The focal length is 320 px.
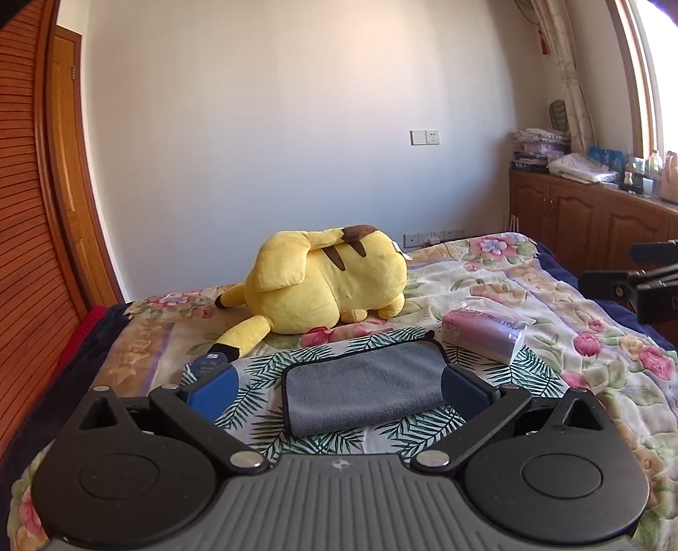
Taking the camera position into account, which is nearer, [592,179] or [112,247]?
[592,179]

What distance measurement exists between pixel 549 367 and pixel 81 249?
1.981 meters

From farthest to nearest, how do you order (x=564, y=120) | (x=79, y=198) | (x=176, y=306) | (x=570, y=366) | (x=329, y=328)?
(x=564, y=120)
(x=79, y=198)
(x=176, y=306)
(x=329, y=328)
(x=570, y=366)

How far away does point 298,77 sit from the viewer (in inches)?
53.57

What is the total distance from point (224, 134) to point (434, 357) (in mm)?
1516

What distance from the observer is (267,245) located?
69.1cm

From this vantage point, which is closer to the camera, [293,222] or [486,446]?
[486,446]

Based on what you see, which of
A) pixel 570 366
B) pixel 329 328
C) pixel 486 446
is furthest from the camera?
pixel 329 328

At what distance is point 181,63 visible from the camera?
1193 mm

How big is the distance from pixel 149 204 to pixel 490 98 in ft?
6.949

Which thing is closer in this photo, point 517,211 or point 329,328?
point 329,328

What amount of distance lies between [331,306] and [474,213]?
1.479m

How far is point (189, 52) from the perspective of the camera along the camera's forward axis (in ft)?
3.850

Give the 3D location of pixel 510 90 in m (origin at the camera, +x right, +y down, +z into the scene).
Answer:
(1.064, -1.289, 1.485)

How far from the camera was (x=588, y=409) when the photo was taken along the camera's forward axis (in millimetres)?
70

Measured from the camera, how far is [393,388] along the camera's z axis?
19.51 inches

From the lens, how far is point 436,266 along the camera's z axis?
97.9 cm

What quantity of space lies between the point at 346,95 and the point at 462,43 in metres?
0.833

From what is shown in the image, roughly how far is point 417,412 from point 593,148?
69.78 inches

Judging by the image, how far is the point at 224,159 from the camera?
1483 mm

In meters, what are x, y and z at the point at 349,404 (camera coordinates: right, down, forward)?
(0.010, 0.170, 0.468)

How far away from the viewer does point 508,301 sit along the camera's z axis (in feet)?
2.445

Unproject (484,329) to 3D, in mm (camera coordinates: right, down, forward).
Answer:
(259, 64, 534)
